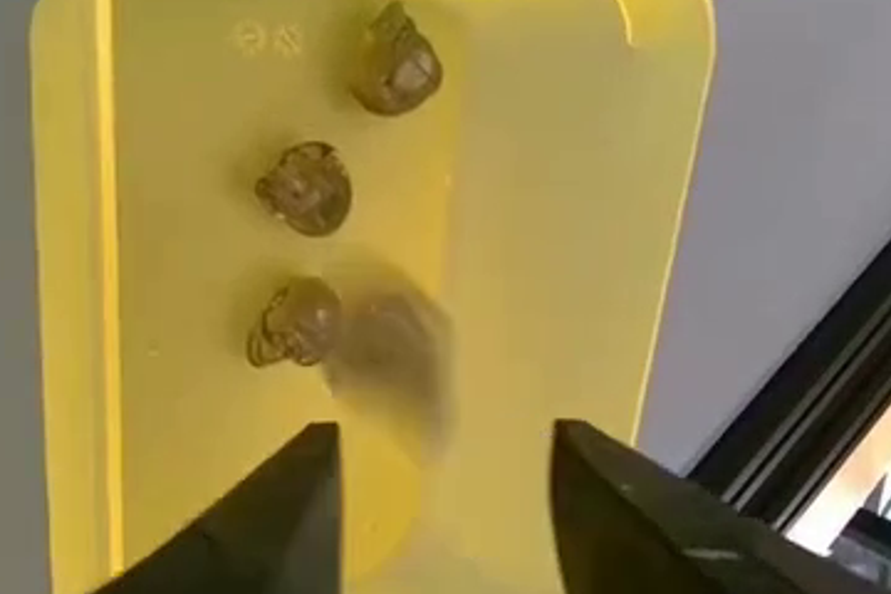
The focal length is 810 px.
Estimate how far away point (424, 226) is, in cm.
21.9
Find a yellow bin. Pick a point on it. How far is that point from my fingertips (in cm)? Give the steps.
Where the fingertips would meet: at (458, 467), depth ≈ 10.9 cm
Yellow bin: at (580, 181), depth ≈ 18.8 cm
Forward = object depth − fingertip depth = 18.8 − 10.9 = 7.9 cm
Right of the fingertips ≈ 3.6 cm
Down from the fingertips ≈ -5.3 cm
Distance = √(forward² + right² + down²) = √(7.9² + 3.6² + (-5.3)²) = 10.2 cm
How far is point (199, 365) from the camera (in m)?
0.193
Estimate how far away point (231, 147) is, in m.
0.181
